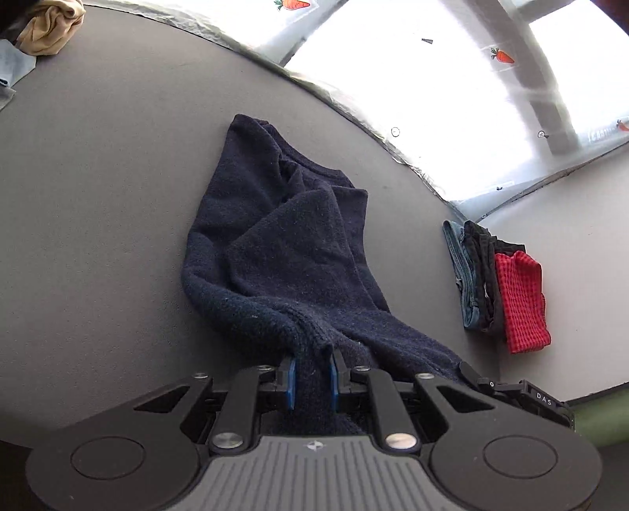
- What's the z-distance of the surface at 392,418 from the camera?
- 6.9 centimeters
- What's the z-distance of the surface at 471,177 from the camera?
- 83.1 centimeters
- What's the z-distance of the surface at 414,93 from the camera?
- 60.4 centimeters
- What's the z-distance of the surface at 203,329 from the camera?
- 27.3 centimeters
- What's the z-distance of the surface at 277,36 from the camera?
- 47.3 centimeters
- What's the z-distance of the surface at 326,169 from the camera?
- 49.4 centimeters
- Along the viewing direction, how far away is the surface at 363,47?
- 49.3 centimeters
